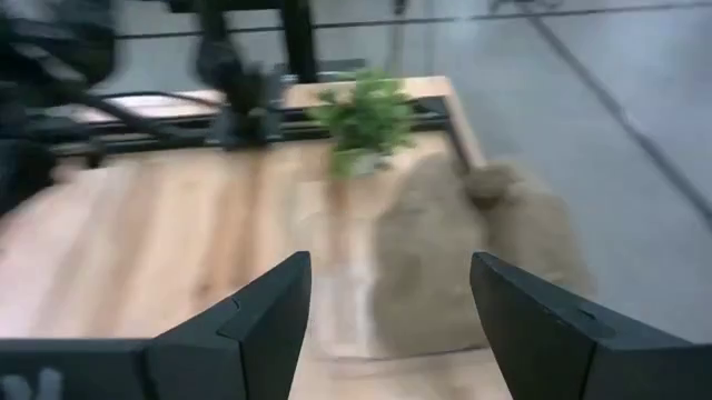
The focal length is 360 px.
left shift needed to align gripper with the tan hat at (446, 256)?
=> No.
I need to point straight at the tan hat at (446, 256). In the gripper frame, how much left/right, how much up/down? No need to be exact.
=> 4in right, 7in down.
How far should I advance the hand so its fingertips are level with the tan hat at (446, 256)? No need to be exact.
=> 14in.
